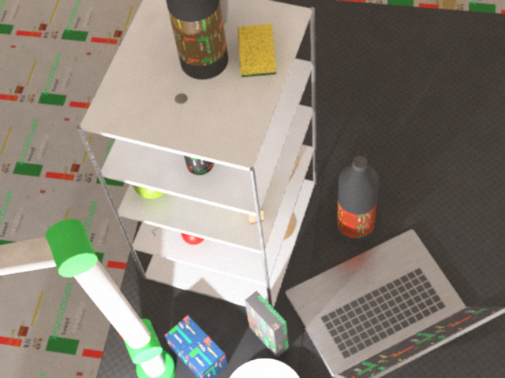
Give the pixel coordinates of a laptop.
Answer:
[383,309]

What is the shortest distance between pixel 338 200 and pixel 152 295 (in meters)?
0.497

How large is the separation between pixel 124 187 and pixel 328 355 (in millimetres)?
1277

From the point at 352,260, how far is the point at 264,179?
0.510 metres

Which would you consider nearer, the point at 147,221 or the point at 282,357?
the point at 147,221

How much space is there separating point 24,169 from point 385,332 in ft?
5.282

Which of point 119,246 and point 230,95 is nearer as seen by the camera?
point 230,95

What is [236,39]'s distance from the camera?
158.4cm

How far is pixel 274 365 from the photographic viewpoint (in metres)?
1.901

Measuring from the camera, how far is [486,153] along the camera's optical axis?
7.140 ft

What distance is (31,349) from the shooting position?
106.58 inches

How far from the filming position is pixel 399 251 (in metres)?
2.042

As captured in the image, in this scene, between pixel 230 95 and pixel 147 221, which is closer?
pixel 230 95

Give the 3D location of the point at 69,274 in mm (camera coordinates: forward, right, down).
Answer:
(1367, -291, 136)

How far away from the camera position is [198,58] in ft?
4.892

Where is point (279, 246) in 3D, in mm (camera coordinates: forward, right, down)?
(1898, 60, 126)

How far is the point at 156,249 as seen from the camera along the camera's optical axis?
1.916m

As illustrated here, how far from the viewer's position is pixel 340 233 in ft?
6.780

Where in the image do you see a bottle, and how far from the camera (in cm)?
[357,201], 189.0 cm
